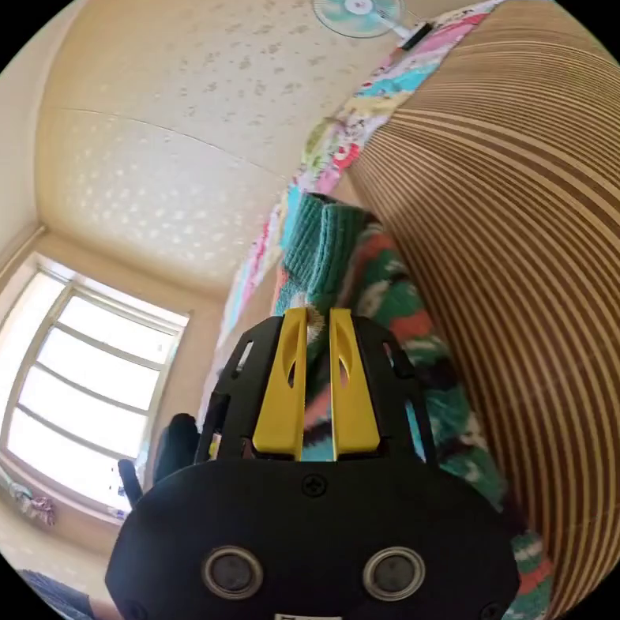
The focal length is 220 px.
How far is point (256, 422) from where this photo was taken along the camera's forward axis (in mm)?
65

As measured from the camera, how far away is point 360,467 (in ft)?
0.15

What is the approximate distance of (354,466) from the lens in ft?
0.15

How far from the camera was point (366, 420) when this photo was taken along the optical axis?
0.06m

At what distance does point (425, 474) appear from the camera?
4.2 centimetres

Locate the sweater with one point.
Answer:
(408,324)

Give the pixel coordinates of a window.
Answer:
[68,411]

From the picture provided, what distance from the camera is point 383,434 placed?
5.9 cm

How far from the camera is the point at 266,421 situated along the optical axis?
0.213 ft

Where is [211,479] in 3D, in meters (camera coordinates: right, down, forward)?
(-0.025, 0.042, 0.042)

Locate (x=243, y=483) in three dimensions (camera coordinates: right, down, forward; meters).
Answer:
(-0.017, 0.042, 0.042)

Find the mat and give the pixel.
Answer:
(565, 243)

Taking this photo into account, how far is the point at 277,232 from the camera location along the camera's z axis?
98.2 cm
